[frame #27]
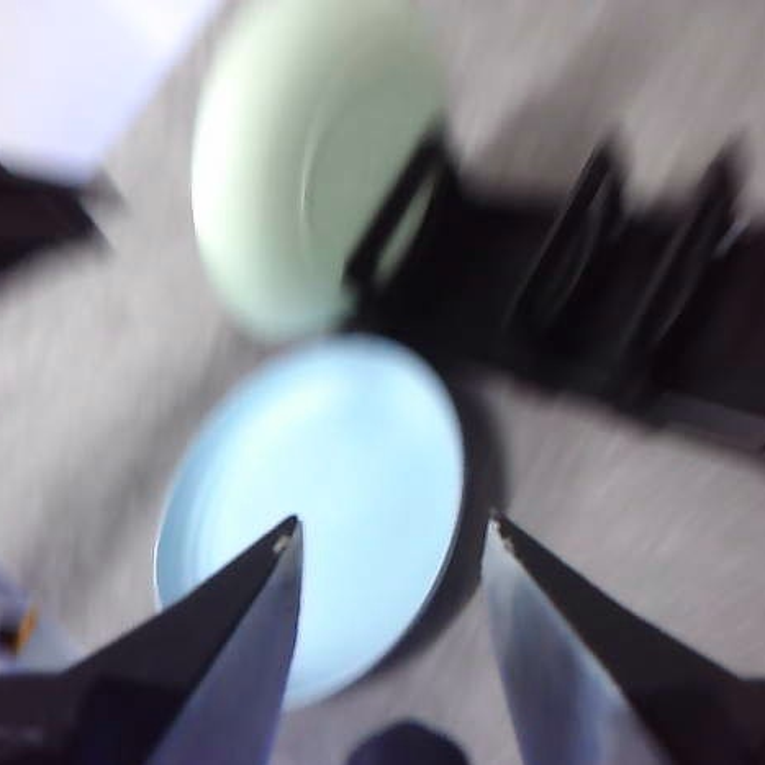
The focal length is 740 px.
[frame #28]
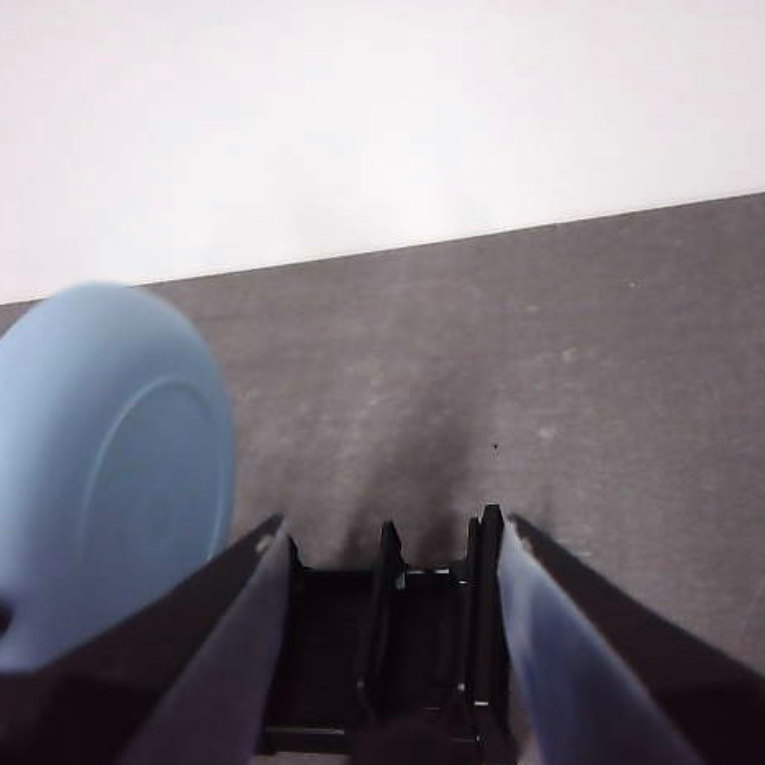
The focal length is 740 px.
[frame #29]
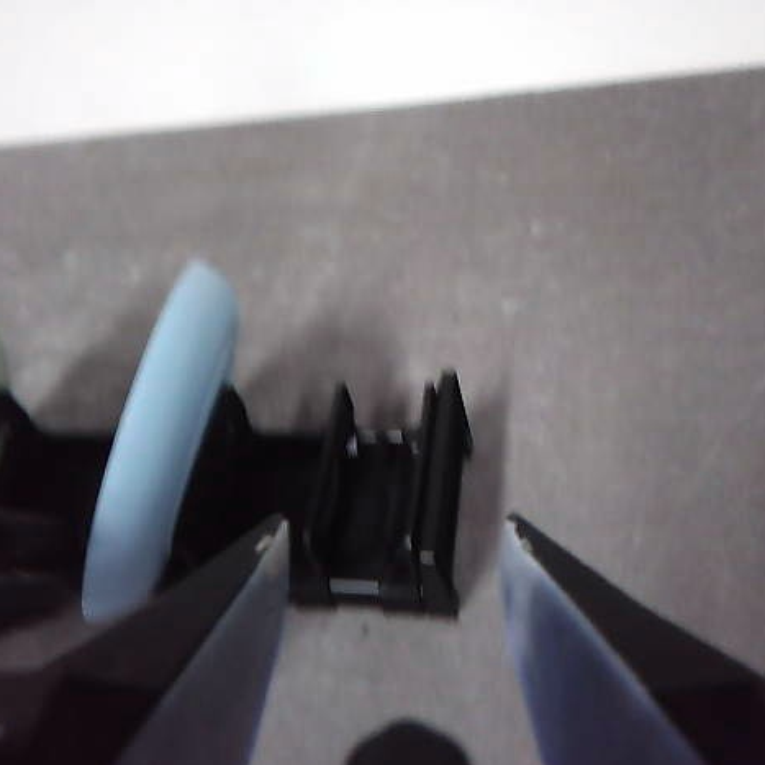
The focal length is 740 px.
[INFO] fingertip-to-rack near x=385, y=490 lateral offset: left by 6 mm
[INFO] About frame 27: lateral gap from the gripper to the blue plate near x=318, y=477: left by 45 mm
